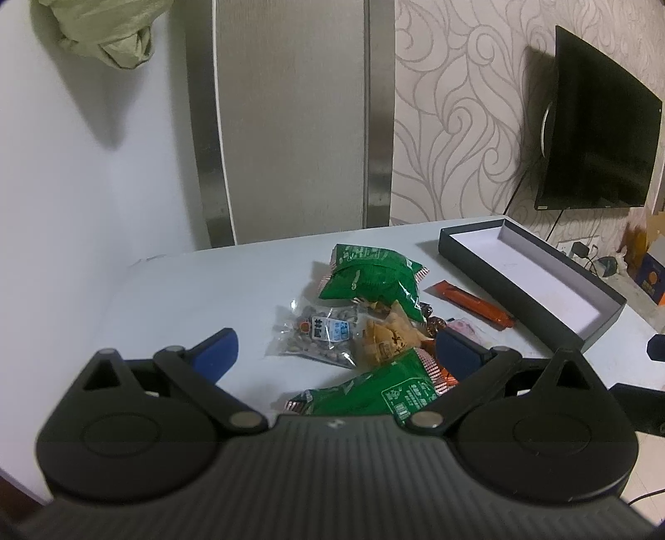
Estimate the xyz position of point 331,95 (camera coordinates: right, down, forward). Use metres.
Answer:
(-0.012, -0.292, 0.506)

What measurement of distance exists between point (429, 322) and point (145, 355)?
332 mm

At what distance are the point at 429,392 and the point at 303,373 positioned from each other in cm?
13.7

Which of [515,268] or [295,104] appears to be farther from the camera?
[295,104]

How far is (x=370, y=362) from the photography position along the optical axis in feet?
0.93

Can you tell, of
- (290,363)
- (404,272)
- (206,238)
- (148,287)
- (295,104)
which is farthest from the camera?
(206,238)

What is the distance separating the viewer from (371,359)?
0.28 m

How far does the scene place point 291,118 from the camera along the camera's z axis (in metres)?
0.51

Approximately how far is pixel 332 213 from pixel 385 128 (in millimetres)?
201

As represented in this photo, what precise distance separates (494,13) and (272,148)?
0.64m

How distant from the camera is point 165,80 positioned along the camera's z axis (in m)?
0.45

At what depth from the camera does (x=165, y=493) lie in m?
0.04

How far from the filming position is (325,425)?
58 millimetres

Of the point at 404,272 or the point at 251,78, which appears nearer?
the point at 404,272

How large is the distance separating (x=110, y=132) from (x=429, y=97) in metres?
0.68

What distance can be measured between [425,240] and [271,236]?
0.30 metres

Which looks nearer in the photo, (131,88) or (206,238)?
(131,88)

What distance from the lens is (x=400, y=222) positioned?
2.396 feet

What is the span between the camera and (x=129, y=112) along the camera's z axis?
1.506ft

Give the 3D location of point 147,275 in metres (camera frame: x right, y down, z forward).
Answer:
(-0.315, 0.032, 0.441)

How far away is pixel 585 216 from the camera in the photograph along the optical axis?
34.70 inches

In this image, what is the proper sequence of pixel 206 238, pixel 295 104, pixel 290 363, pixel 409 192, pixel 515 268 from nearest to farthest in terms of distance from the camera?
1. pixel 290 363
2. pixel 515 268
3. pixel 295 104
4. pixel 206 238
5. pixel 409 192

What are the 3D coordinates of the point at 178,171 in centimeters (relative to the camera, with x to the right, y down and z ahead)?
(-32.2, -17.2, 54.9)
